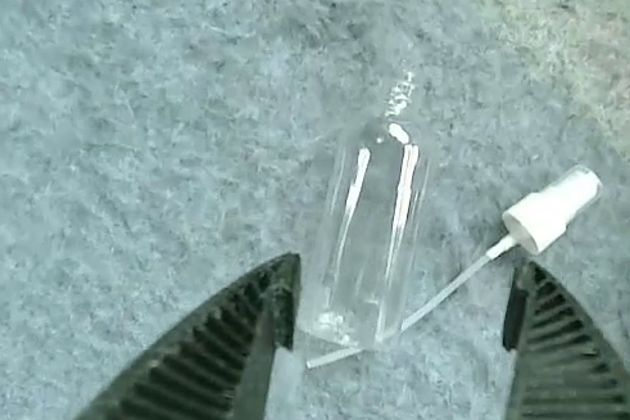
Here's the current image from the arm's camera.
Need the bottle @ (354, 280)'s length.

0.114 m

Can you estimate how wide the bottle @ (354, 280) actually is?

0.042 m

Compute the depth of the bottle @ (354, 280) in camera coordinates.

0.252 m

